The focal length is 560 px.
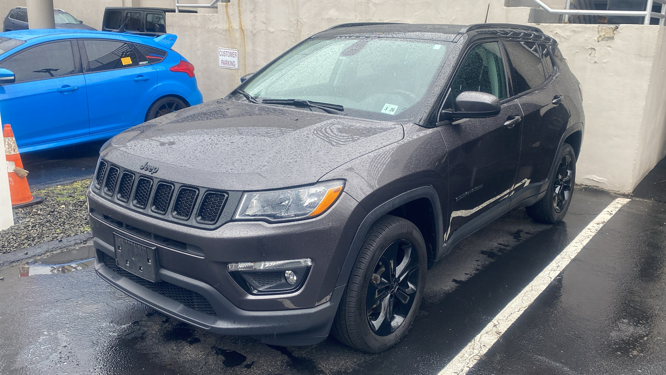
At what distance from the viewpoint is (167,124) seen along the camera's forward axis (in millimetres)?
3459

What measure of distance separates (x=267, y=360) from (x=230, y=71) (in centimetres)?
732

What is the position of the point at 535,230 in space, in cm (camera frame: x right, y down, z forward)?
(188, 40, 524)

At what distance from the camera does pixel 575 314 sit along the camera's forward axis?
3686mm

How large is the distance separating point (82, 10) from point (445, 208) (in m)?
23.4

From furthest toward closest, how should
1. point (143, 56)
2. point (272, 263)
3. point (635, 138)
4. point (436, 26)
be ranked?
point (143, 56) > point (635, 138) > point (436, 26) > point (272, 263)

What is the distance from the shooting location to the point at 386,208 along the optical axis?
289 centimetres

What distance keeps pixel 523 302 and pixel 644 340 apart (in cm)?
74

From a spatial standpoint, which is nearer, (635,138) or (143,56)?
(635,138)

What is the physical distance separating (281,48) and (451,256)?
541 cm

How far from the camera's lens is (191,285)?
8.75 feet

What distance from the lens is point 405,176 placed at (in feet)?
9.87

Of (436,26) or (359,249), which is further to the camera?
(436,26)

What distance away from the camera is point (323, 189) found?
2670 millimetres

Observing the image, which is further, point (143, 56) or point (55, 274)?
point (143, 56)

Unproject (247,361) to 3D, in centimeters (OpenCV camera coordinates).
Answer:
(-47, 96, 311)

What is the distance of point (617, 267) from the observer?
445cm

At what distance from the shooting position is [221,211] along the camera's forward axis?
2615 millimetres

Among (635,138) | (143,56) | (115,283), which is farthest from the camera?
(143,56)

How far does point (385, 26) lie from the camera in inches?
166

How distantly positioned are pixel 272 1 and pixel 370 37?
5.24 meters

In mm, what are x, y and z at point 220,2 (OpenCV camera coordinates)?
(-1932, -3180, 9727)

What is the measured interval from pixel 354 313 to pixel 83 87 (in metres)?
5.21
